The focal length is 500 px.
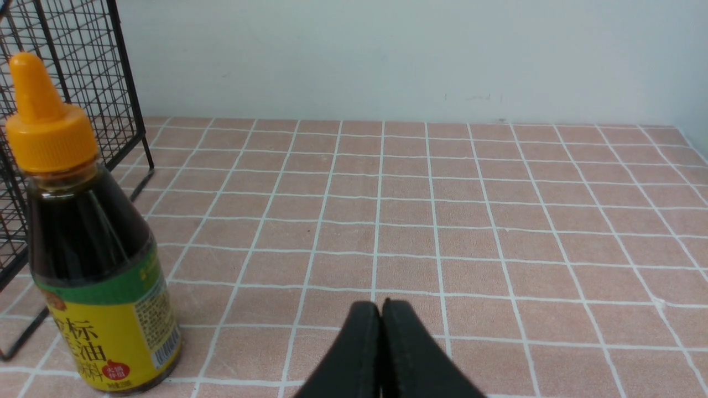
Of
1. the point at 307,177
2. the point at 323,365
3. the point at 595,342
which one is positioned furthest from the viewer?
the point at 307,177

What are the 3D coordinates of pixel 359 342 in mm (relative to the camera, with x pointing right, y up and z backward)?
(-1, -25, -93)

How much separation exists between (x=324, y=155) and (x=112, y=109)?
0.256 m

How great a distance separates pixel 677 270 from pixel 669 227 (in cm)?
5.9

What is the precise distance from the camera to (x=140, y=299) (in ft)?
0.818

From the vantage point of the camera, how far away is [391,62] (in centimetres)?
55.0

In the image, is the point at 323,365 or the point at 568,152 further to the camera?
the point at 568,152

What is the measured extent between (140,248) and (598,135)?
50.0cm

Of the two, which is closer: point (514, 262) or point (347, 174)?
point (514, 262)

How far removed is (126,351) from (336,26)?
1.281ft

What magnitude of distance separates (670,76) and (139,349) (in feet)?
1.921

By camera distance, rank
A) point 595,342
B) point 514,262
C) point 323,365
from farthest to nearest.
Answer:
point 514,262
point 595,342
point 323,365

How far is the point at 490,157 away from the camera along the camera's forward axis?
0.519 m

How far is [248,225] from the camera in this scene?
40.5cm

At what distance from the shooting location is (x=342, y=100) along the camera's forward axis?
57.8 centimetres

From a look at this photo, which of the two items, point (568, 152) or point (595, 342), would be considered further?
point (568, 152)

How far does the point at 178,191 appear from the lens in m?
0.448

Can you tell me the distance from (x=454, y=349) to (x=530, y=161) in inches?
10.79

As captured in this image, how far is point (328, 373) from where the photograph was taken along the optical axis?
8.2cm

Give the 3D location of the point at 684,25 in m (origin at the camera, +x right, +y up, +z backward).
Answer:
(0.334, 0.191, -0.524)

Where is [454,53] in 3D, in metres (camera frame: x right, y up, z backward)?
(0.097, 0.167, -0.545)

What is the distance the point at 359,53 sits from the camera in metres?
0.545

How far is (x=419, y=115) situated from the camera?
58.8cm
